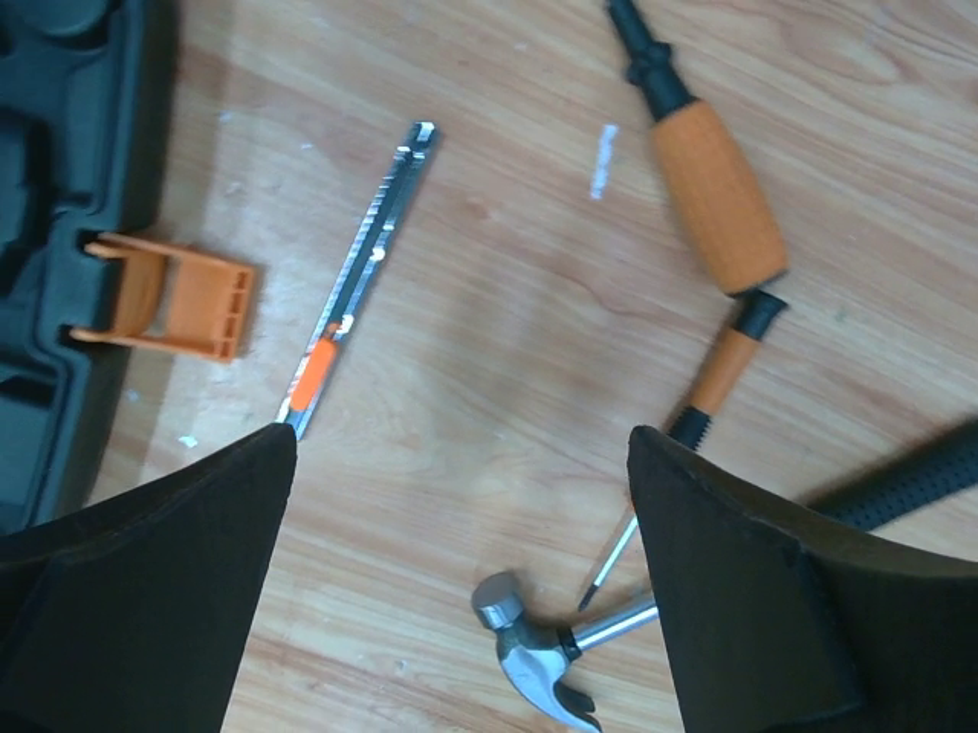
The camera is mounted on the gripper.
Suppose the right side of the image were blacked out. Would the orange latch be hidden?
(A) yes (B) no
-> (B)
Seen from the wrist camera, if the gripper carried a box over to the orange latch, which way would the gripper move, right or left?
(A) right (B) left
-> (B)
